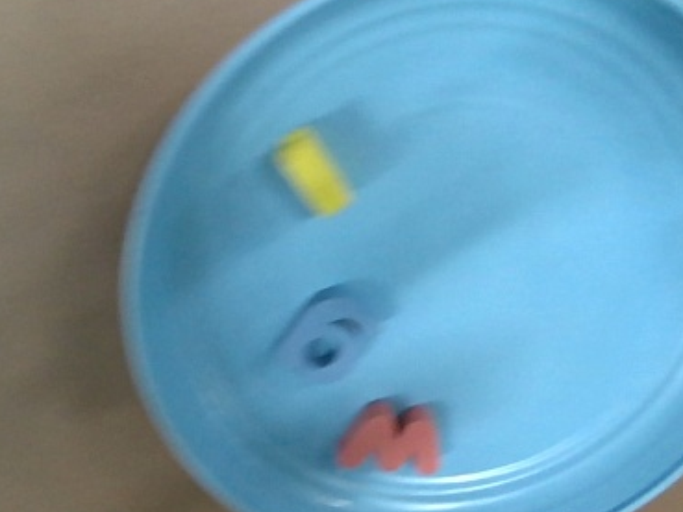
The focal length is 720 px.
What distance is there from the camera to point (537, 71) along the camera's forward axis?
0.655 feet

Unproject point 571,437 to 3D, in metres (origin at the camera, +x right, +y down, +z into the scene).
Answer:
(0.081, 0.064, 0.249)

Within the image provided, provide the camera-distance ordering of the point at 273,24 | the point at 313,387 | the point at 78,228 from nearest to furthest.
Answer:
the point at 273,24 < the point at 78,228 < the point at 313,387

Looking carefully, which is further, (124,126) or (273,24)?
(124,126)

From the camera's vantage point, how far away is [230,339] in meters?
0.224

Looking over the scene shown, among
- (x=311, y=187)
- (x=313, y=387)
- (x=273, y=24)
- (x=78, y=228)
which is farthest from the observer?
(x=313, y=387)

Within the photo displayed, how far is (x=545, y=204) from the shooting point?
0.217 meters

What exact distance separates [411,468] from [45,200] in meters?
0.148

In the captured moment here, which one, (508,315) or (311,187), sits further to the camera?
(508,315)

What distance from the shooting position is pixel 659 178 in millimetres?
214

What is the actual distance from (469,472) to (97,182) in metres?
0.158

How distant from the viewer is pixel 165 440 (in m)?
0.245

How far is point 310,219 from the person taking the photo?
21.4 centimetres

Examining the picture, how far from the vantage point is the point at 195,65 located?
0.199 m

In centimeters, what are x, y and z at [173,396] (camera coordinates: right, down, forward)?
(-5.0, 4.2, 21.4)

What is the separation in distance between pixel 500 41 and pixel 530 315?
0.088 metres

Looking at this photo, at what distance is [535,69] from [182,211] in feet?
0.348

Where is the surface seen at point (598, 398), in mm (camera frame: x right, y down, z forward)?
(89, 49, 244)

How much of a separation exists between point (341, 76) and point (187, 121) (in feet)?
0.145

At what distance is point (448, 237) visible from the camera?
8.64 inches

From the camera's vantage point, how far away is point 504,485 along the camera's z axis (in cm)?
25.3

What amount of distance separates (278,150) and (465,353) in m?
0.091

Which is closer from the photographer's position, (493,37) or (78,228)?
(493,37)
